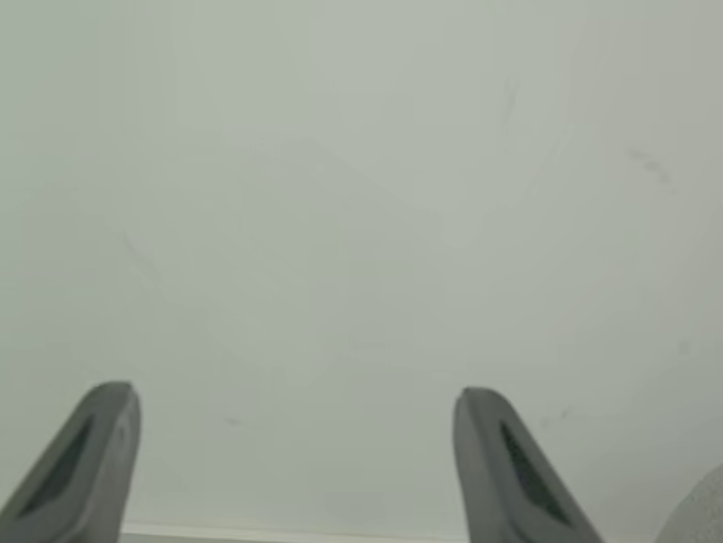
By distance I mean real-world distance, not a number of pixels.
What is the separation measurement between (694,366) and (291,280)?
0.344 meters

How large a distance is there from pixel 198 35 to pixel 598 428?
469 mm

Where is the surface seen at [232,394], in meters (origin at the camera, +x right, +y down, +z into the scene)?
(-0.123, 0.115, 0.740)

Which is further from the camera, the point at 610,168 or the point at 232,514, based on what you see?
the point at 232,514

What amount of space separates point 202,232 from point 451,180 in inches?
8.44

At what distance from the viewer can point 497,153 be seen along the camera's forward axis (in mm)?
638

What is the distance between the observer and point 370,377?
71.7 centimetres

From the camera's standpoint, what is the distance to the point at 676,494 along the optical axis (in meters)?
0.716

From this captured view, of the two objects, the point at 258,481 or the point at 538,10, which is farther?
the point at 258,481

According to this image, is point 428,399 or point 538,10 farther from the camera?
point 428,399

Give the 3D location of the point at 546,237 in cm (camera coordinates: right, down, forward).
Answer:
(14.5, -2.6, 65.5)

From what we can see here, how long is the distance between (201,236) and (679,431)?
44.6cm

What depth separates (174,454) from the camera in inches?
30.40

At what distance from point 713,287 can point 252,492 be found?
457 mm

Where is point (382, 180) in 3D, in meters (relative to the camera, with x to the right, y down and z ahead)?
(0.015, -0.072, 0.656)

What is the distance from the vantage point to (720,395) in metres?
0.680

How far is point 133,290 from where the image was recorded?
716 millimetres

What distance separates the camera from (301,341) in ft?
2.338

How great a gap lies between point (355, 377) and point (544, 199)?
0.733 ft

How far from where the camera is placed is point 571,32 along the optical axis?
60.4 cm

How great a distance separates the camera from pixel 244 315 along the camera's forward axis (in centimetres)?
71.1
